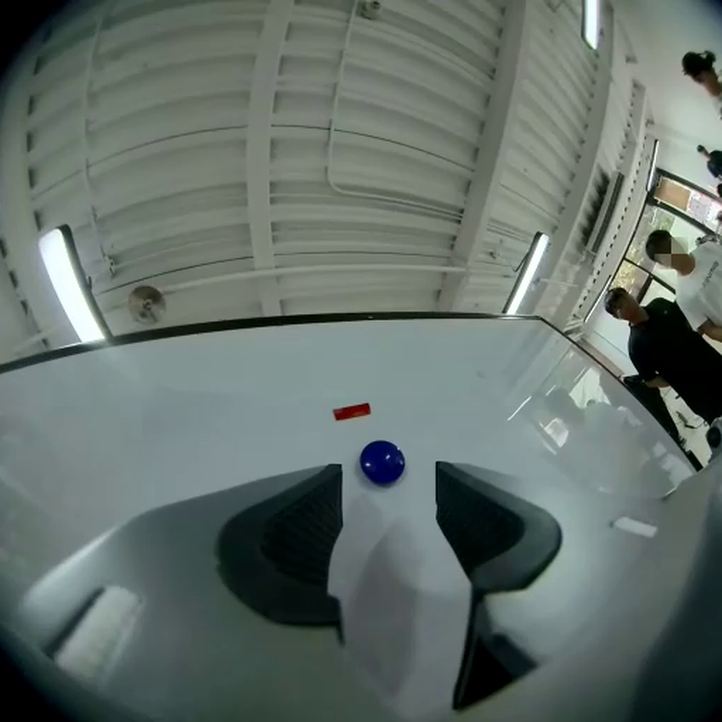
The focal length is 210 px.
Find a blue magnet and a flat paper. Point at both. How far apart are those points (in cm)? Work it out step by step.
Blue magnet: at (381, 463), depth ≈ 11.8 cm
Flat paper: at (351, 412), depth ≈ 15.2 cm
Offset in the image plane ≈ 3.2 cm
Depth offset = 15.2 - 11.8 = 3.4 cm
Distance = sqrt(offset in the image plane^2 + depth offset^2) = sqrt(3.2^2 + 3.4^2) = 4.7 cm
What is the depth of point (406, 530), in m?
0.10
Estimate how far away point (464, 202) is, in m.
1.39
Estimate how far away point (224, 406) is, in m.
0.13
